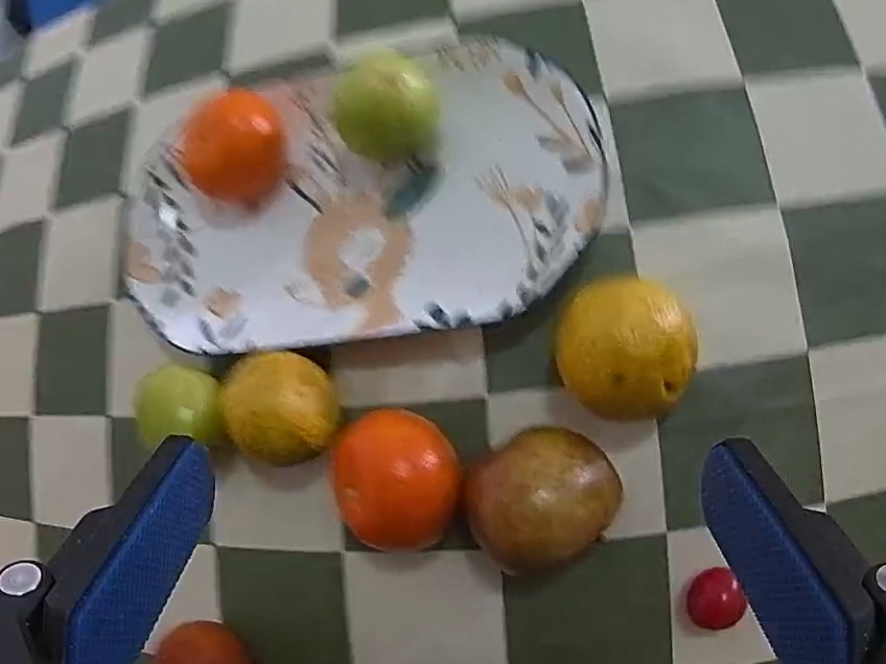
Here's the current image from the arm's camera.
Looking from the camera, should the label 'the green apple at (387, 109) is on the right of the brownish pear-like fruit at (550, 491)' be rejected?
yes
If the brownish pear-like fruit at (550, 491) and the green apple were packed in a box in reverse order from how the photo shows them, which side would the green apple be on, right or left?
right
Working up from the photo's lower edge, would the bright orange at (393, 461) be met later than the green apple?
no
